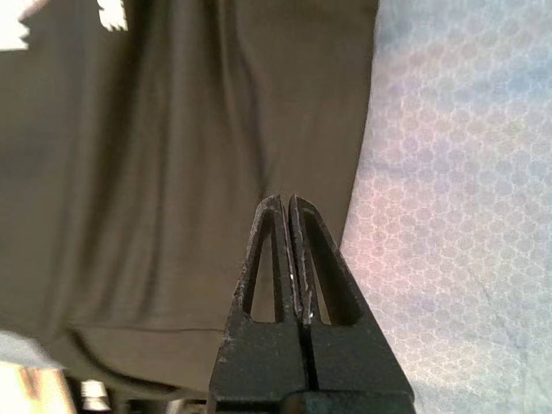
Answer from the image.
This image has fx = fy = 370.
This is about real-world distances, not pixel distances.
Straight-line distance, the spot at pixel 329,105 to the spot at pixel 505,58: 7.1 centimetres.
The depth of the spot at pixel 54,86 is 17.9 centimetres.
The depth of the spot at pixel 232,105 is 16.7 centimetres.
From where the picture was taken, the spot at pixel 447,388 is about 20.6 centimetres away.
